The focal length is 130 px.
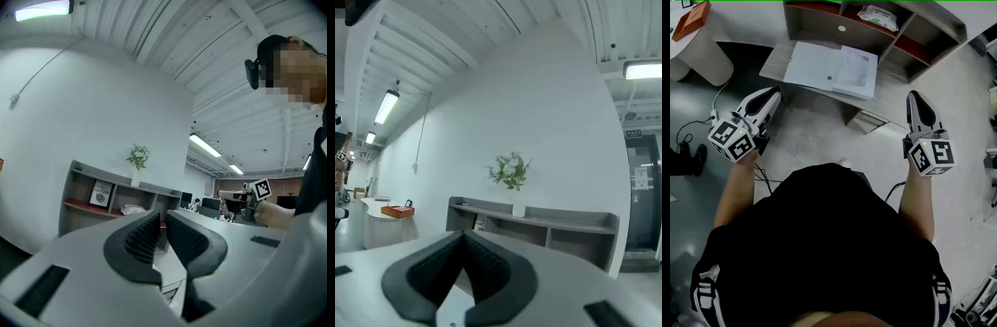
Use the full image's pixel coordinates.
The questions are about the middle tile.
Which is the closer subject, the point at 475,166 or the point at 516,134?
the point at 516,134

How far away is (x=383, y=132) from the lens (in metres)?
2.672

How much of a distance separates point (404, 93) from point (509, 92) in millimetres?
1911

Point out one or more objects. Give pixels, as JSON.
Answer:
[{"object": "folder", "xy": [454, 319]}]

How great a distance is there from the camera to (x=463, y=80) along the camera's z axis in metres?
1.323

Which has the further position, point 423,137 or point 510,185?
point 423,137

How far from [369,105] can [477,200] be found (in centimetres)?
289.6

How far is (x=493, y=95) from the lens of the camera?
1006 millimetres

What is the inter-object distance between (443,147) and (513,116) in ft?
2.493

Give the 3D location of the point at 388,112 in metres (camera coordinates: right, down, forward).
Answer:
(-1.786, -0.896, 1.544)

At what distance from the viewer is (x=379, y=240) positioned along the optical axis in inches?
28.36

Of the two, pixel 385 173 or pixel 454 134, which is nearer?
pixel 454 134

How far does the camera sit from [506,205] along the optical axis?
0.734 m

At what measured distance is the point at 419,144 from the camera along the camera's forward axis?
1551mm

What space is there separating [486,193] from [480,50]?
61.96 inches

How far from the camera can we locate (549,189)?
0.657 m

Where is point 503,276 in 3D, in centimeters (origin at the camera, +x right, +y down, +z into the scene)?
(0.6, 5.9, 5.6)

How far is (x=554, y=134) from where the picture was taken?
703 mm
